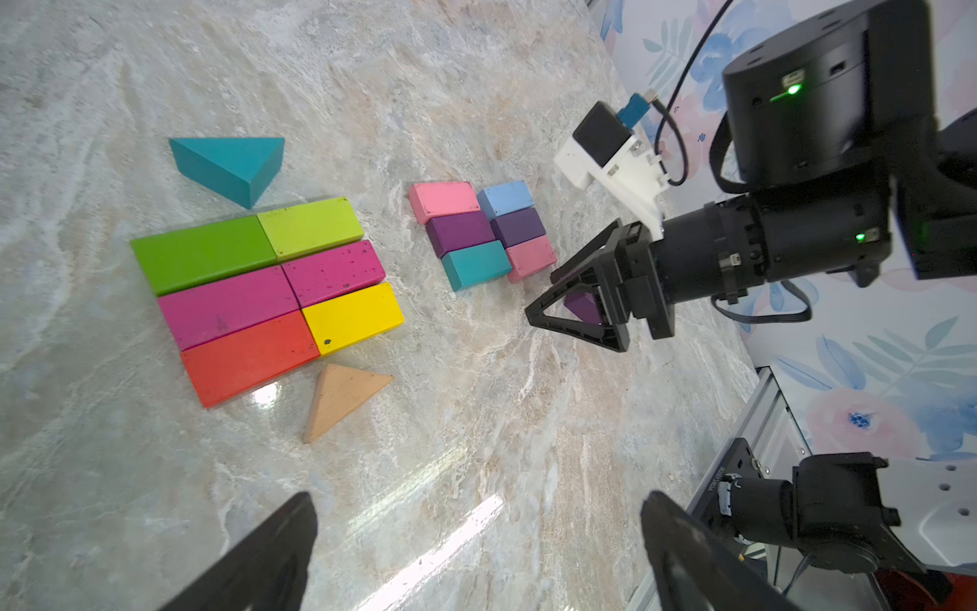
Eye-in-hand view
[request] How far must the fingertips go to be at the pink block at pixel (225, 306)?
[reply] around 17.9 centimetres
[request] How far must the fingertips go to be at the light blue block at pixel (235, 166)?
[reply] around 21.9 centimetres
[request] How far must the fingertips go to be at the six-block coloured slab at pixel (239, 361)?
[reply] around 16.3 centimetres
